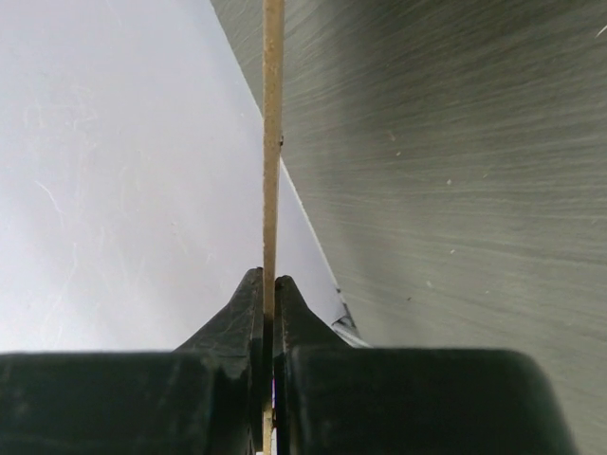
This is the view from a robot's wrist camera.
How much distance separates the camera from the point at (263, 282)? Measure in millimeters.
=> 126 millimeters
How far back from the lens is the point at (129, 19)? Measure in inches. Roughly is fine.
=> 22 inches
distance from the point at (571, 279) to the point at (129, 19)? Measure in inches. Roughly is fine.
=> 24 inches
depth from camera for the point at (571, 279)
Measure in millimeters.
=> 291 millimeters
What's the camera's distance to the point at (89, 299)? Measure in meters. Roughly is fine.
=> 0.56 meters
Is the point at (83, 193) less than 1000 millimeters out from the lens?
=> yes
